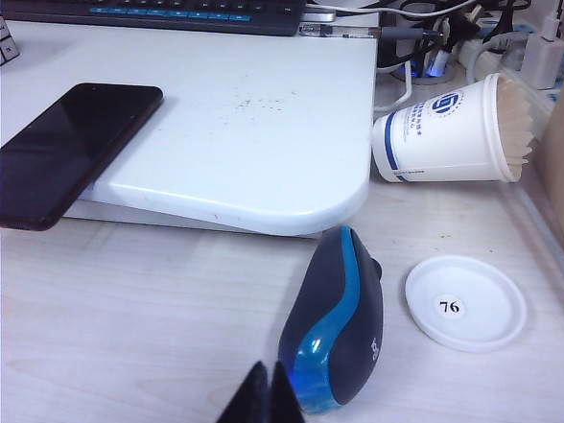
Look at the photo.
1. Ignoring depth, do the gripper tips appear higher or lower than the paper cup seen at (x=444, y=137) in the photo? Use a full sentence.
In the photo, the gripper tips appear lower than the paper cup seen at (x=444, y=137).
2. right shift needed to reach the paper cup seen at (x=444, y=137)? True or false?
true
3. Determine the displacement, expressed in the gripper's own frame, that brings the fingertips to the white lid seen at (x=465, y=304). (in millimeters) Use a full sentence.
The hand-frame displacement from the fingertips to the white lid seen at (x=465, y=304) is 98 mm to the right, 110 mm down and 130 mm forward.
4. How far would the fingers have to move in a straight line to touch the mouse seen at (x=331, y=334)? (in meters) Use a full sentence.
The Euclidean distance from the gripper fingertips to the mouse seen at (x=331, y=334) is 0.100 m.
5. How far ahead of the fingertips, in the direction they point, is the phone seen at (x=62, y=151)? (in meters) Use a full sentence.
The remaining forward travel before the fingers are even with the phone seen at (x=62, y=151) is 0.186 m.
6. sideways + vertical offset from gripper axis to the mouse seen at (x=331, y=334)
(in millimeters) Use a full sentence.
The alignment correction needed for the mouse seen at (x=331, y=334) in the end effector's frame is 16 mm to the right and 69 mm down.
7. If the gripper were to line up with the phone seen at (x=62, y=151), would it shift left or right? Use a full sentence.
To reach the phone seen at (x=62, y=151), the hand has to go left.
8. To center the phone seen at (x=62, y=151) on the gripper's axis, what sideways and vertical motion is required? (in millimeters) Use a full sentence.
To line the gripper up with the phone seen at (x=62, y=151) in its own frame, it should move 152 mm to the left and 37 mm down.
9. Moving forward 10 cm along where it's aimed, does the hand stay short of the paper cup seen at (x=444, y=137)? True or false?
true
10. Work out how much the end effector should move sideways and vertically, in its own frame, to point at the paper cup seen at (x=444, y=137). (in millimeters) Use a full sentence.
Aligning the claw with the paper cup seen at (x=444, y=137) in the gripper's frame takes 94 mm to the right and 38 mm down.
